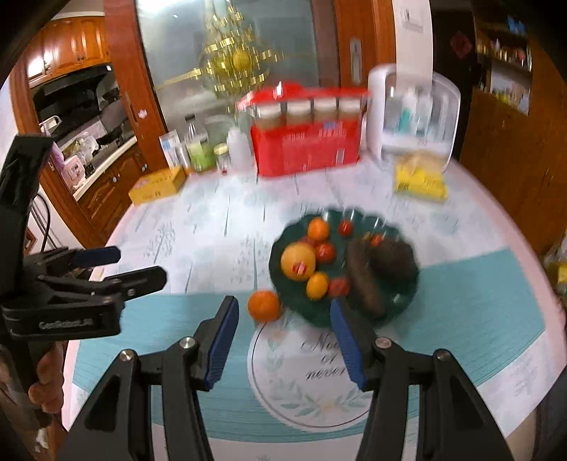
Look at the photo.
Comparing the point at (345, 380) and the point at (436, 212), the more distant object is the point at (436, 212).
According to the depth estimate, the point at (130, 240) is 46.4 cm from the camera.
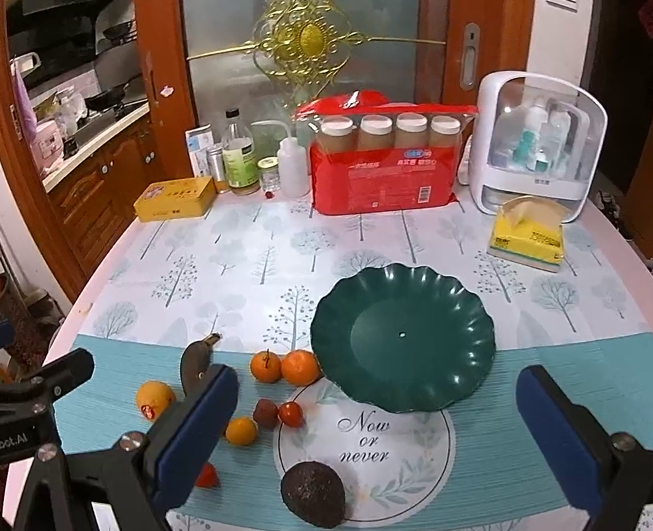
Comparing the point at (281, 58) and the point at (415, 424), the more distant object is the point at (281, 58).
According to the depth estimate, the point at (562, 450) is 6.8 cm from the camera.
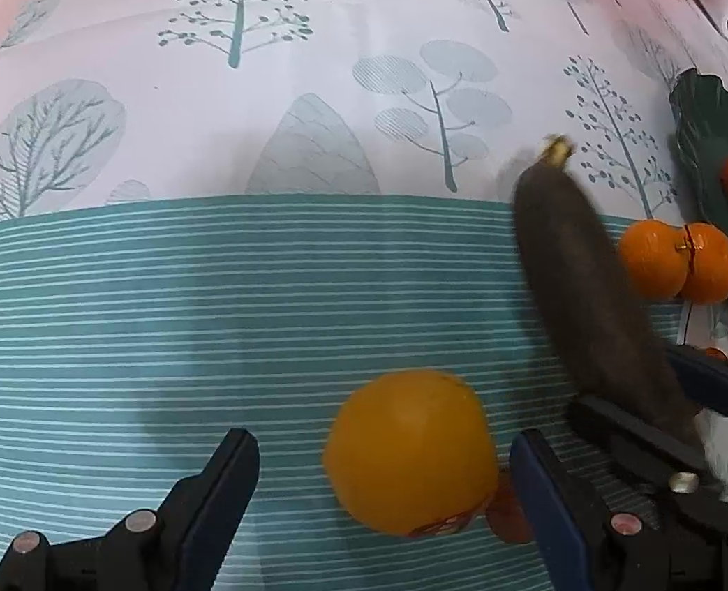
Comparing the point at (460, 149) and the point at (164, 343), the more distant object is the point at (460, 149).
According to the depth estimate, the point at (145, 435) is 13.6 cm from the camera.
